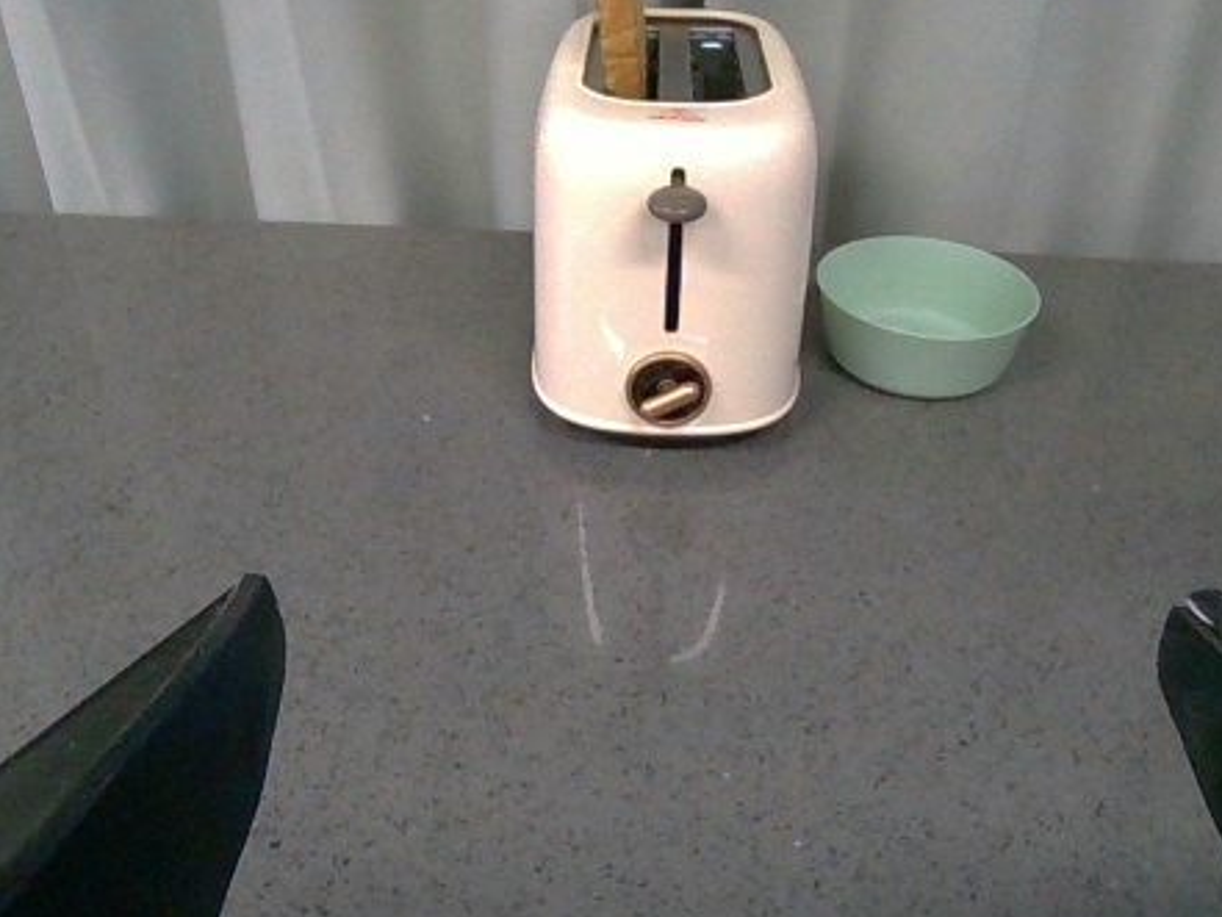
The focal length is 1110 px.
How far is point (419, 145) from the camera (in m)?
0.756
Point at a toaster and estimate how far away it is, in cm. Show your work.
Pixel: (674, 195)
Edge pixels: (535, 221), (809, 224)
Apparent size = sqrt((809 - 535)^2 + (224 - 221)^2) = 274 px
Actual size: about 12.2 cm
Distance = focal length * actual size / apparent size = 1110 * 12.2 / 274 = 49.4 cm
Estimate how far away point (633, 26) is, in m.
0.509
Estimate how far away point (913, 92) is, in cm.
69.7
